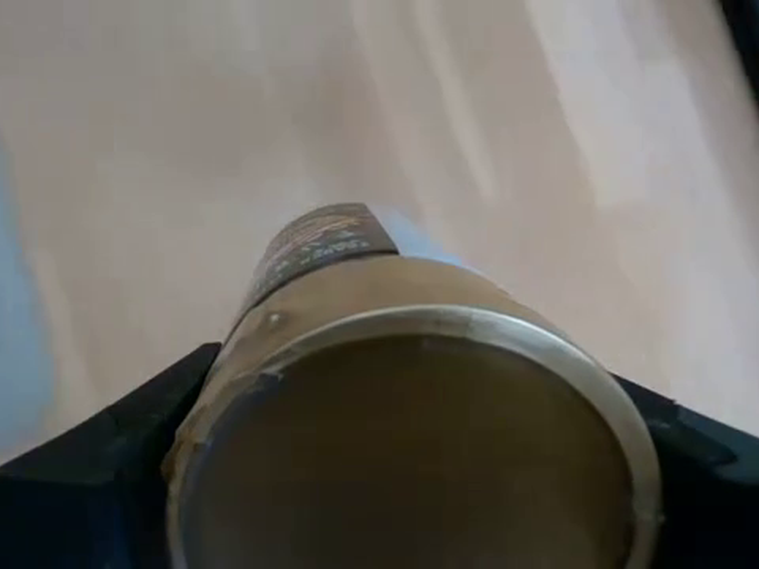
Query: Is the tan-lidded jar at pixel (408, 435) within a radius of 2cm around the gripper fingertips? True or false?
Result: False.
